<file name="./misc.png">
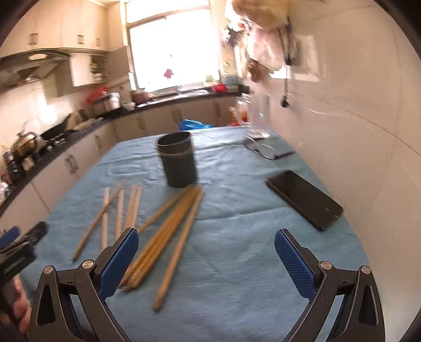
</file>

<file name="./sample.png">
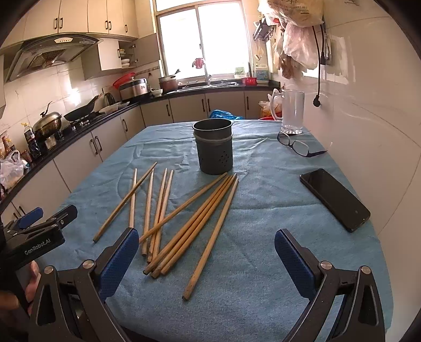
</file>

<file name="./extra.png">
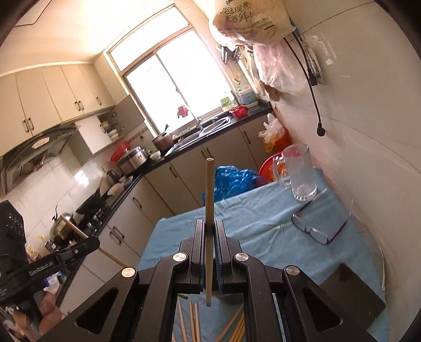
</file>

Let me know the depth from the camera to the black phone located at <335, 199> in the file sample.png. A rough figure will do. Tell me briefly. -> About 0.23 metres from the camera.
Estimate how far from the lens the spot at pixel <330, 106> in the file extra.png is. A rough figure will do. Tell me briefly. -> The depth is 0.40 metres.
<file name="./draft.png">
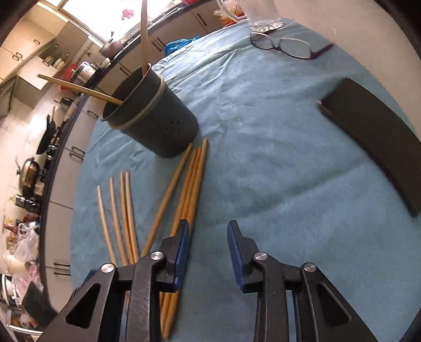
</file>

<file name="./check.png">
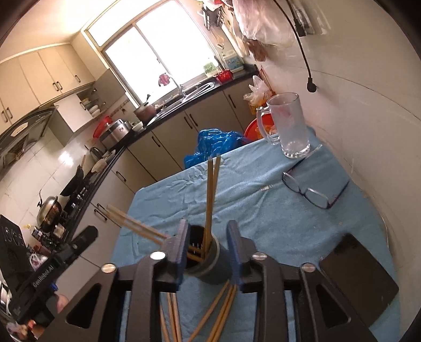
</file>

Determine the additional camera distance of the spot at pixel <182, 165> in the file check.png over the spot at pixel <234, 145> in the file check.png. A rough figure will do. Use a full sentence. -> The spot at pixel <182, 165> in the file check.png sits 0.96 metres further back.
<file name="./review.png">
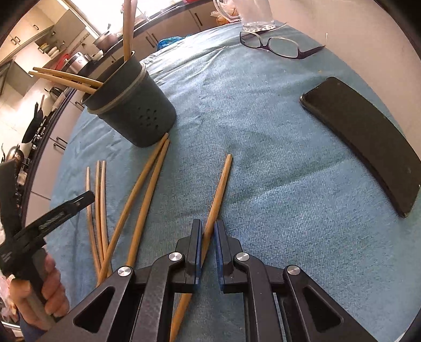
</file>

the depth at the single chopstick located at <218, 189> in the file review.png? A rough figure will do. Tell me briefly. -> About 0.13 metres.
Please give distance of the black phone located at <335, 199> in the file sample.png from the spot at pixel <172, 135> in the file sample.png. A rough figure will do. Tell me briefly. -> Roughly 0.53 metres in a straight line.
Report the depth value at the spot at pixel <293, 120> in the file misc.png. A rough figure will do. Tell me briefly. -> I'd say 0.66 metres.
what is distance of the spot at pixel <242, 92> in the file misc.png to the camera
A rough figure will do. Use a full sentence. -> The spot at pixel <242, 92> in the file misc.png sits about 1.40 metres away.
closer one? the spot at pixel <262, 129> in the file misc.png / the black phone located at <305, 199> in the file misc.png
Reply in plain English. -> Should be the black phone located at <305, 199> in the file misc.png.
